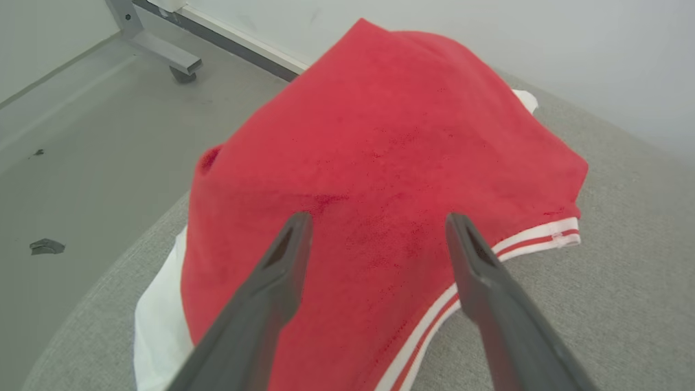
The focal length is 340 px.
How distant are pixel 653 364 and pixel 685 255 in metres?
0.100

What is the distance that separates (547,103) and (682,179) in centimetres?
13.9

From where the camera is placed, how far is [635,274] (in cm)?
20.9

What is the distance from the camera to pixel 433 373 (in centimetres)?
17.1

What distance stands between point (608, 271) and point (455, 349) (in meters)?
0.127

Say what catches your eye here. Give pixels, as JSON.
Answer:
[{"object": "floor", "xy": [30, 177]}]

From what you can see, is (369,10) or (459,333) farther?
(369,10)

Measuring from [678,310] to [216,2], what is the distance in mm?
834

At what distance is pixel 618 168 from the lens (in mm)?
268

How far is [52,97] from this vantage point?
72.8 centimetres

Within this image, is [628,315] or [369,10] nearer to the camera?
[628,315]

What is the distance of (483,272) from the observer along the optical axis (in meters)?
0.080

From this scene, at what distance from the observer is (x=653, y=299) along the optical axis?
0.200 metres

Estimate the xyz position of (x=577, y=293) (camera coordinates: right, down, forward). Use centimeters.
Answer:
(14.9, 6.3, 19.9)

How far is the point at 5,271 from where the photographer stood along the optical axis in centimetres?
48.5

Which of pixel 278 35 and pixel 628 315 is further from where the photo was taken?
pixel 278 35

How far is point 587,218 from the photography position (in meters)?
0.232

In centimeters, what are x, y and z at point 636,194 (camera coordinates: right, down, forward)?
(23.8, -0.1, 25.1)
